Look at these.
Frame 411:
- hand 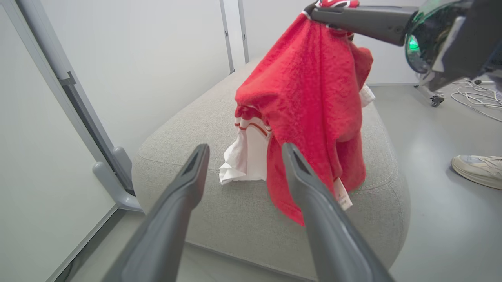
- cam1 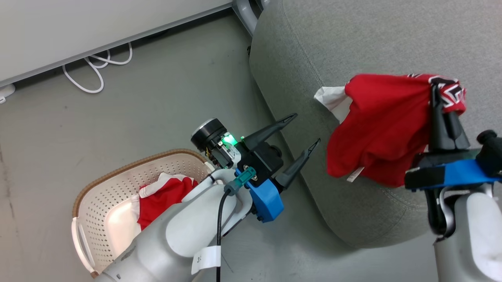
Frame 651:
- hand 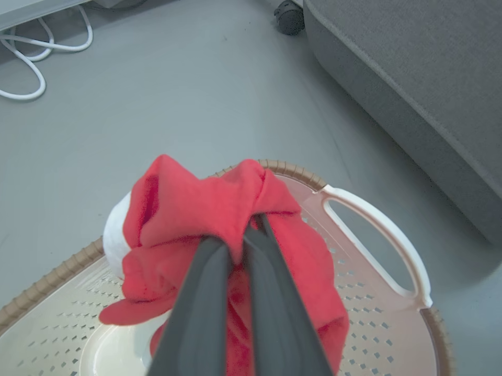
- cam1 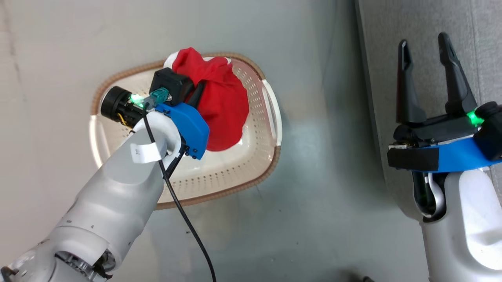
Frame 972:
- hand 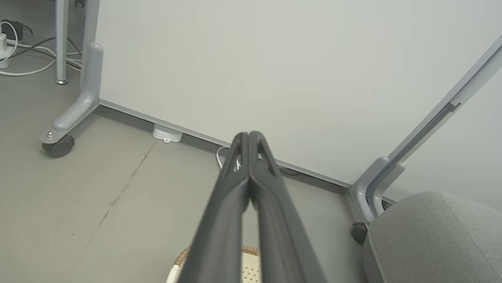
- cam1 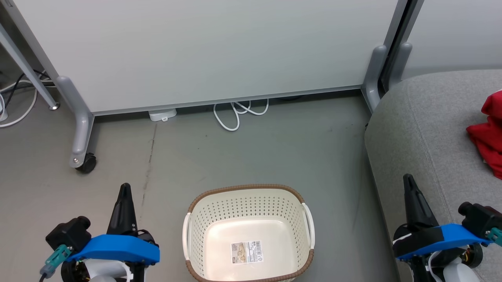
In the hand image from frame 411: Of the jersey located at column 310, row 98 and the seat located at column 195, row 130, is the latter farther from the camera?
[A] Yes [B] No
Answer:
A
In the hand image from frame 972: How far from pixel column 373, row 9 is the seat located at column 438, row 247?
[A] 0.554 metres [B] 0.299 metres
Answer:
A
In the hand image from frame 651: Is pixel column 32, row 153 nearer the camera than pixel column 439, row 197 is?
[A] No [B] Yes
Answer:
B
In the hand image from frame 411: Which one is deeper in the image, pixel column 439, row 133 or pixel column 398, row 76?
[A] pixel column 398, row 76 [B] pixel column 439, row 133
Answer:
A
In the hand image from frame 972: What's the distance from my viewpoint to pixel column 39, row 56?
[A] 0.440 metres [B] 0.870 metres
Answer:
B
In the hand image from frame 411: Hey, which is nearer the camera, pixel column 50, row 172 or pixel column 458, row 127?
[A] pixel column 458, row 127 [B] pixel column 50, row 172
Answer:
B
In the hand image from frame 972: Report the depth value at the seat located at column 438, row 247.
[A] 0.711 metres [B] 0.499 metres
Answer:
B
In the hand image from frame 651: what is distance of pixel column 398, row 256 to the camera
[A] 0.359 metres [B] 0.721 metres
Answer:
A
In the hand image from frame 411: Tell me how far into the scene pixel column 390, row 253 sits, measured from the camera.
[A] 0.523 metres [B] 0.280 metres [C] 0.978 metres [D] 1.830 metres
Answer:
B
